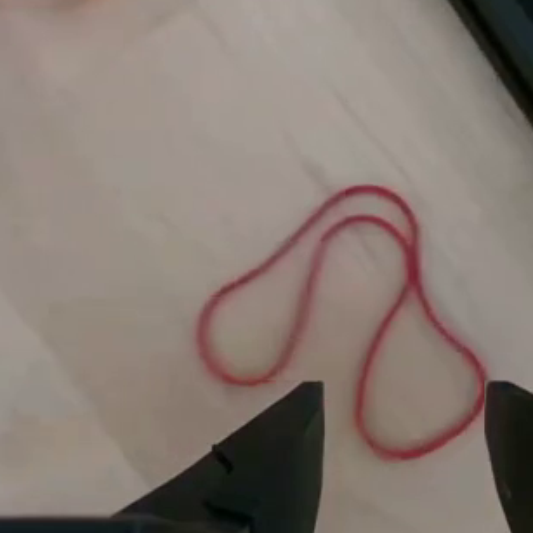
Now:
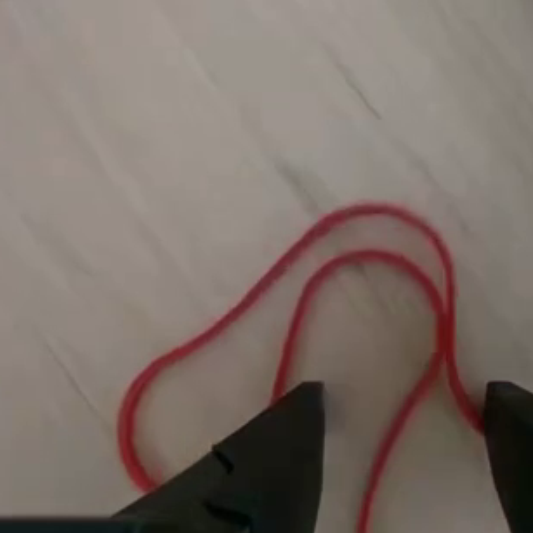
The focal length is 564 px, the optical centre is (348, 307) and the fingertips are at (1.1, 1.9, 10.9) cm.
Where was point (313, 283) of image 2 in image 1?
[325, 238]
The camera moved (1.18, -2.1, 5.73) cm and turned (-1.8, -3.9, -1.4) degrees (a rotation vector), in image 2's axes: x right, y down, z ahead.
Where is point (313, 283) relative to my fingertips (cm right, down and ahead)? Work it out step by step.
Same point in image 1: (325, 238)
Lens distortion: small
Corrected for the turn = (325, 238) rotated by (1.8, 3.9, 1.4) degrees = (365, 220)
Disparity in y = 220 - 283 = -63 px
Pixels from centre = 220 - 307 = -87 px
Depth = (focal length * move down - pixels from centre * move ahead) / disparity = (564 * (-2.1) - (-87) * 5.73) / (-63) = (-1184.4 - (-498.51)) / (-63) = -685.89 / (-63) = 10.9 cm
Right of the camera = (x - centre x) * depth / focal length = (313 - 348) * 10.9 / 564 = -0.7 cm
Down from the camera = (y - centre y) * depth / focal length = (283 - 307) * 10.9 / 564 = -0.5 cm
From the fingertips = (right, down, depth) - fingertips = (-0.7, -0.5, 10.9) - (1.1, 1.9, 10.9) = (-1.8, -2.4, 0.0) cm
Would closing now pinch that exact spot? no
